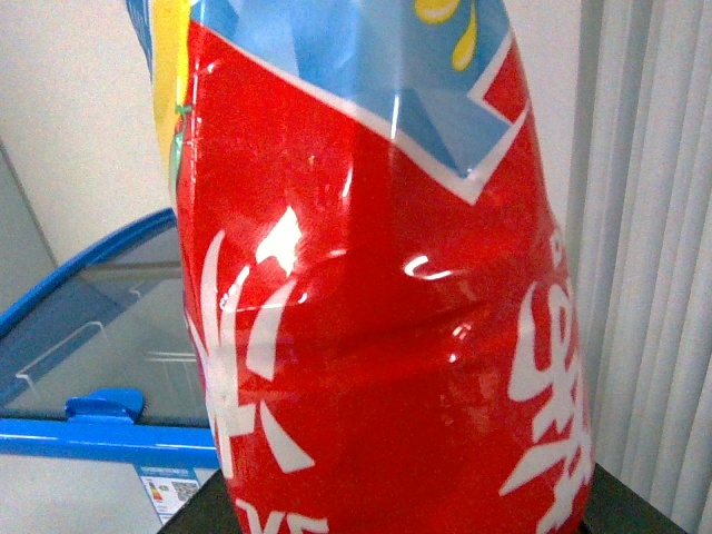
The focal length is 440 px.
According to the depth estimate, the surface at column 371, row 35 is 6 centimetres from the camera.
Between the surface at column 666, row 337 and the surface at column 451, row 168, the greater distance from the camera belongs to the surface at column 666, row 337.
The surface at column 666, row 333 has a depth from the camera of 49 centimetres.
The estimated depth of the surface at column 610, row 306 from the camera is 62 centimetres.
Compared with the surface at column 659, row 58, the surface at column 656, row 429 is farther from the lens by 8 centimetres.
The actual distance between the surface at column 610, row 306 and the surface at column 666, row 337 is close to 13 centimetres.
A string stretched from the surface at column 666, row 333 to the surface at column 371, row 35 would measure 57 centimetres.
